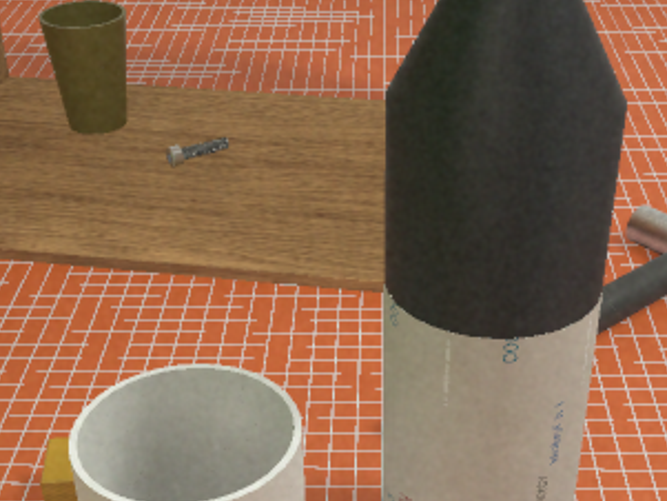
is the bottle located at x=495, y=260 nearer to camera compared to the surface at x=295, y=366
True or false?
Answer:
True
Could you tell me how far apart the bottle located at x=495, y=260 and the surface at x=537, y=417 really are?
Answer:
Roughly 77 millimetres
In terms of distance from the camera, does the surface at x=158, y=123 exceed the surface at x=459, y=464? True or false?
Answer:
True
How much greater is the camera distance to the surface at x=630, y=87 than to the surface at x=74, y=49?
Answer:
Roughly 137 millimetres
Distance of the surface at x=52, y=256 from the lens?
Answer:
Roughly 779 millimetres
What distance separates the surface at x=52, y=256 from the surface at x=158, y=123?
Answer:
Roughly 220 millimetres
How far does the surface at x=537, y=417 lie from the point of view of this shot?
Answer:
Roughly 443 millimetres
